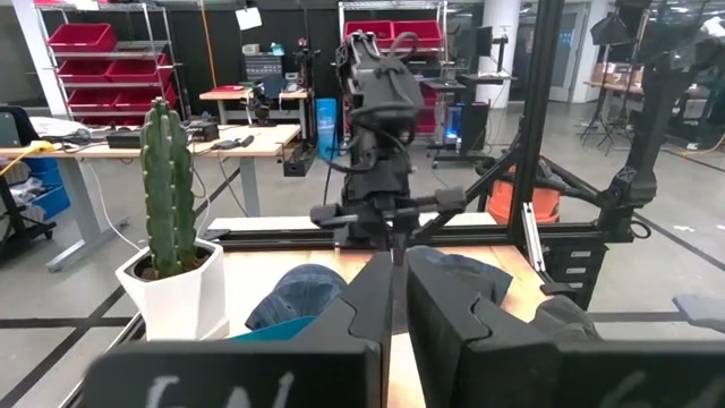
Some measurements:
**Camera-to-spot at (271, 144) range?
a) 2.96 meters b) 0.98 meters c) 2.05 meters d) 1.42 meters**
c

**How far back from the lens is the spot at (628, 278)?
a) 3.23 meters b) 2.19 meters**
b

**What's the distance from my viewpoint to the spot at (47, 346)?
a) 3.66 meters b) 1.72 meters c) 0.81 meters**
b

**Work out which of the spot at (35, 227) and the spot at (546, 229) is closer to the camera.
a) the spot at (35, 227) b) the spot at (546, 229)**
b

**Not the pixel distance, the real one: how far is the spot at (271, 144) from the spot at (278, 231)?
a) 1.25 meters b) 0.79 meters c) 1.99 meters d) 3.15 meters**
a

